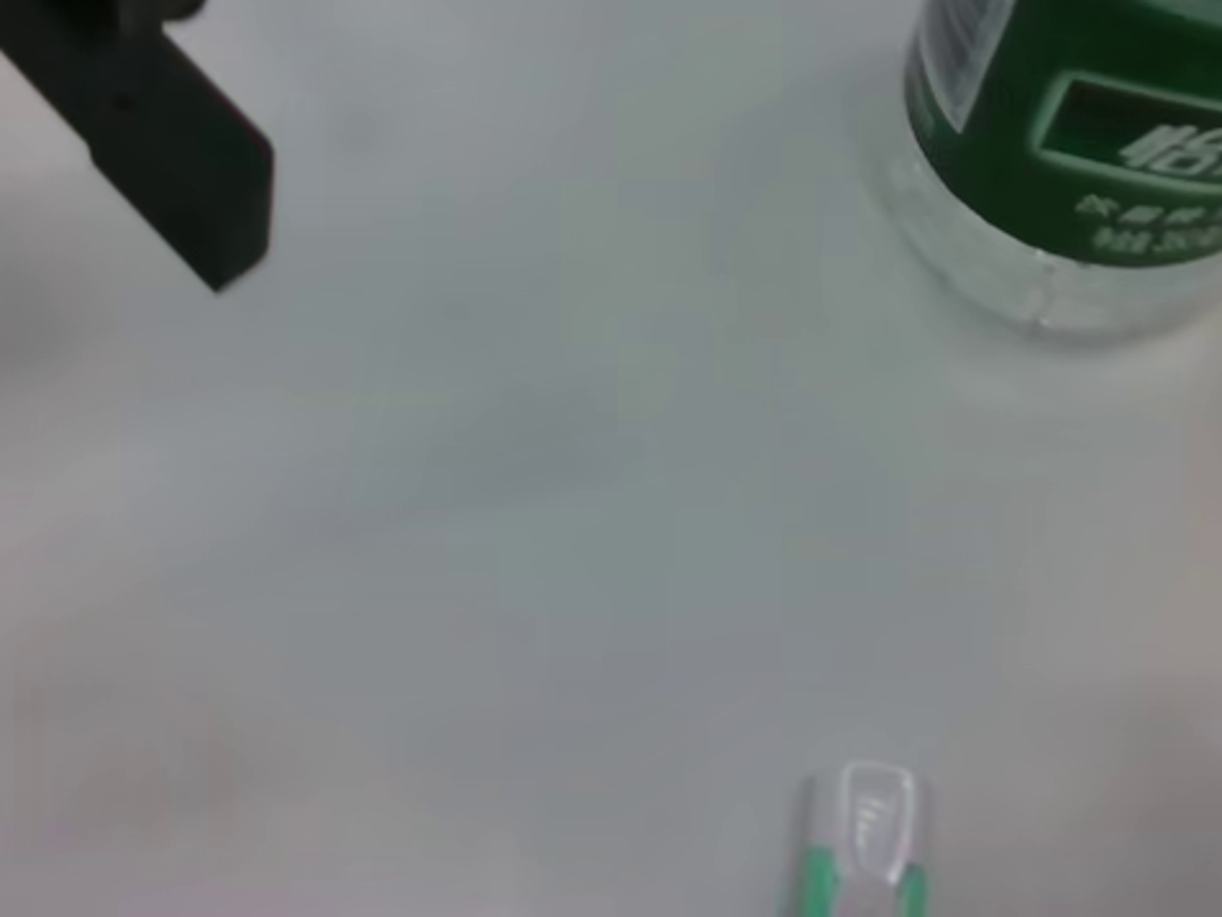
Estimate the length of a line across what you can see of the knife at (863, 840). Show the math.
Physical span ≈ 1.5 cm
Edge pixels: (800, 840), (920, 840)
Span in the image = 920 - 800 = 120 px
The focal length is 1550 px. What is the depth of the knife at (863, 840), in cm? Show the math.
Depth = focal length * physical span / span in the image = 1550 * 1.5 / 120 = 19.4 cm
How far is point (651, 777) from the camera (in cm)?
20.9
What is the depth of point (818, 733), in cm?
21.2
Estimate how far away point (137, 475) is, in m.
0.227
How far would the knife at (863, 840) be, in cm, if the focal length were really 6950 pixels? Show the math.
Depth = focal length * physical span / span in the image = 6950 * 1.5 / 120 = 86.9 cm
